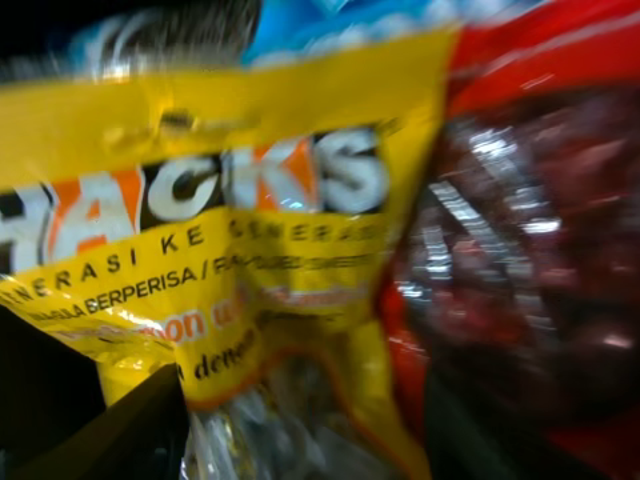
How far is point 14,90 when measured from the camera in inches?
3.00

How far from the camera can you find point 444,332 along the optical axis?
4.08 inches

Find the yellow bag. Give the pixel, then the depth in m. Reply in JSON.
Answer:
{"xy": [211, 212], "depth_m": 0.087}

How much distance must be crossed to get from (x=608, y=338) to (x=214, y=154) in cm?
9.6

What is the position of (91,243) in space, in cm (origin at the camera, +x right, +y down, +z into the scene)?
(-4.5, 0.1, 8.2)

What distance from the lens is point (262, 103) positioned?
8.6 centimetres

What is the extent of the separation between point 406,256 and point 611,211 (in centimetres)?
4.5

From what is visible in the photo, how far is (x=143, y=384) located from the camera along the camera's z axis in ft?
0.26

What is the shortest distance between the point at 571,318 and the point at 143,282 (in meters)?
0.09

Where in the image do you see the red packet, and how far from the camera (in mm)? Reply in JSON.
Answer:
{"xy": [571, 240], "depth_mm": 98}

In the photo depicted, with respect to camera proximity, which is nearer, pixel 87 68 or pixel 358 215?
pixel 358 215

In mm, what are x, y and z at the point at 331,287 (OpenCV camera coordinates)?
(2, 11, 98)

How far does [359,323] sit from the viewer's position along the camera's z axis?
107 millimetres

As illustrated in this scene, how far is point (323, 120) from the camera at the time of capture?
3.56 inches

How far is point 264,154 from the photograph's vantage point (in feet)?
0.30

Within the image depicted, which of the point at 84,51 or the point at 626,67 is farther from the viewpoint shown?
the point at 84,51

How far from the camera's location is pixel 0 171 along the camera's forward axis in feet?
0.26
